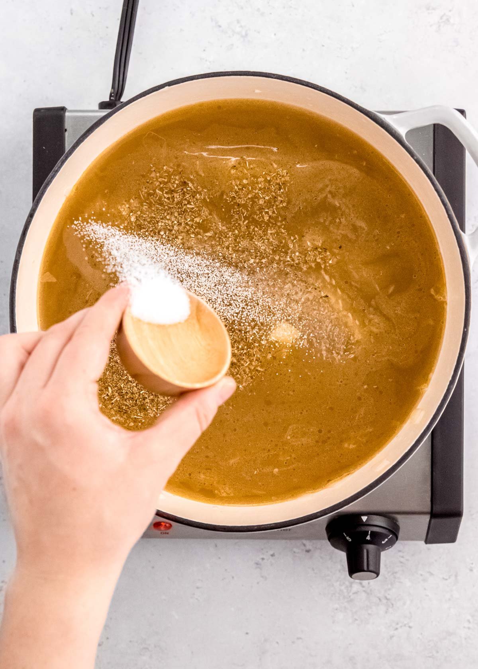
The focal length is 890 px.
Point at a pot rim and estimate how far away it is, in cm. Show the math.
Pixel: (451, 221)
Endpoints: (157, 87), (398, 468)
Size in pixels = sqrt((398 - 157)**2 + (468 - 87)**2) = 451 px
Real size ~ 27.5 cm
Distance = focal length * real size / size in pixels = 890 * 27.5 / 451 = 54.3 cm
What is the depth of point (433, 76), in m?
0.660
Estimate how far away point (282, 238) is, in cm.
59.3
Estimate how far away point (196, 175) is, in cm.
59.5
